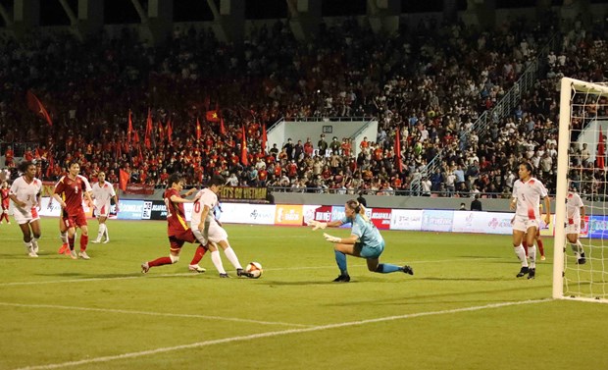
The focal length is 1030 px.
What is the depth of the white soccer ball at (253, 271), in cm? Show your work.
Edge pixels: (245, 270), (263, 270)
Real span ~ 31.1 cm
Span in pixels = 263 - 245 = 18 px
Distance from the camera = focal length * real span / span in pixels = 1030 * 31.1 / 18 = 1779.6 cm
